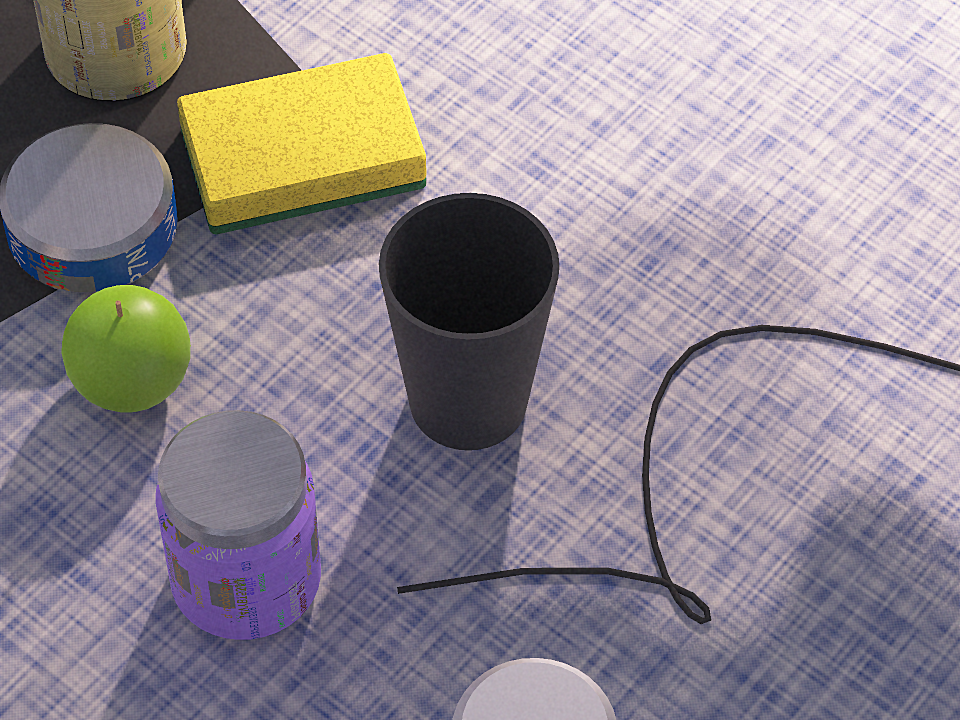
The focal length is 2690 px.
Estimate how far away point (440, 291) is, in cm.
126.4
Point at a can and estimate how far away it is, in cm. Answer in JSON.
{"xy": [88, 207], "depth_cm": 131.0}
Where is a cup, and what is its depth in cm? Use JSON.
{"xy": [468, 290], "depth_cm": 126.8}
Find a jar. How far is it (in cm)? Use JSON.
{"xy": [238, 524], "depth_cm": 114.2}
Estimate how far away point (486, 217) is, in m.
1.229
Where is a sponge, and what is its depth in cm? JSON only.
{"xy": [301, 143], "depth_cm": 134.5}
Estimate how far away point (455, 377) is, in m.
1.210
